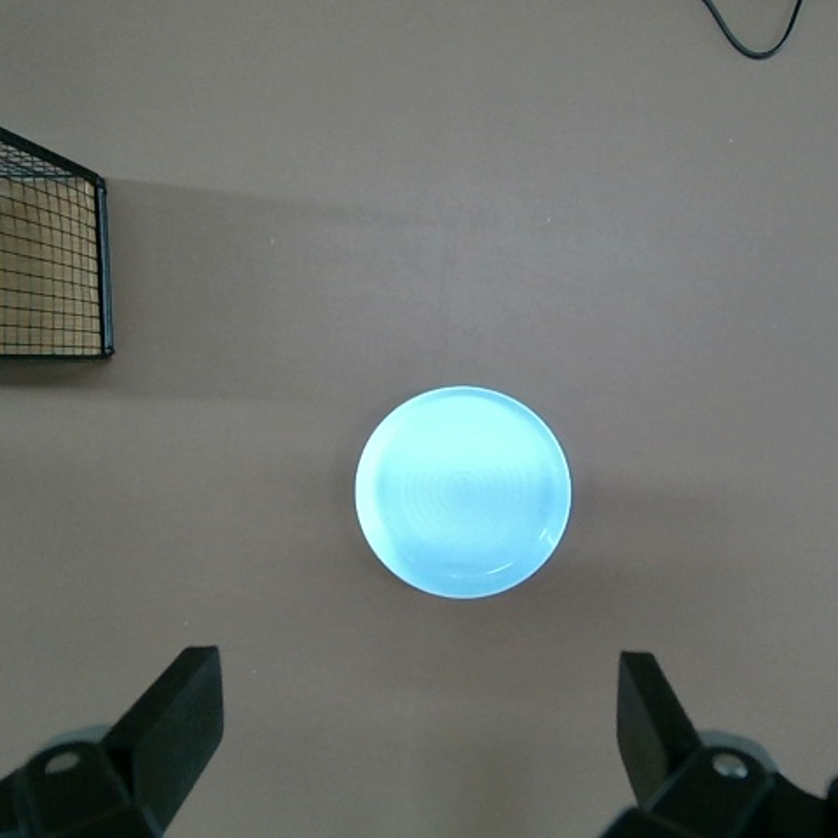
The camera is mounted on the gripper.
The breadth of the plate at 461,475 is about 0.186 meters.
